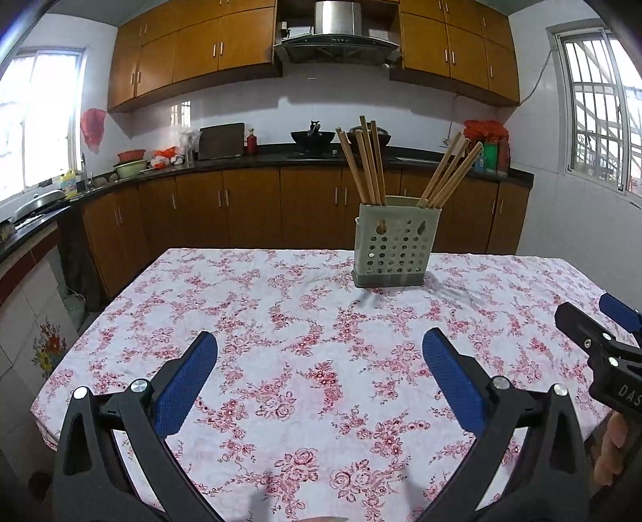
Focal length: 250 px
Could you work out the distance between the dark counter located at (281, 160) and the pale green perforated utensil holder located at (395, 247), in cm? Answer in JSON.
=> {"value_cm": 125.4}
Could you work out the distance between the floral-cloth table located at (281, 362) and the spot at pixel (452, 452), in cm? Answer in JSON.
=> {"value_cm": 21.4}
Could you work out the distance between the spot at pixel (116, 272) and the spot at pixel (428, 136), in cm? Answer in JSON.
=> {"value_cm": 269.5}
